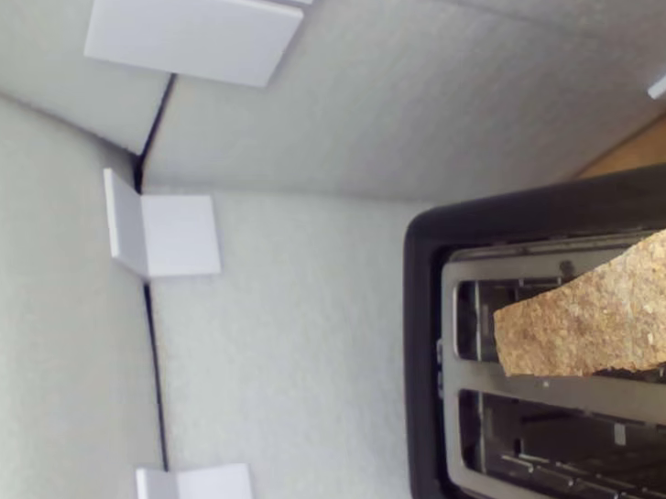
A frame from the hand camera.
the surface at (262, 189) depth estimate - 641 millimeters
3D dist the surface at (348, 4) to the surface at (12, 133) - 237 millimeters
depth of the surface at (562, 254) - 394 millimeters
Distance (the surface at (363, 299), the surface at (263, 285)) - 100 millimeters
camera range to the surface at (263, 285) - 603 millimeters
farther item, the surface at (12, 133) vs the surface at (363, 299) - the surface at (363, 299)
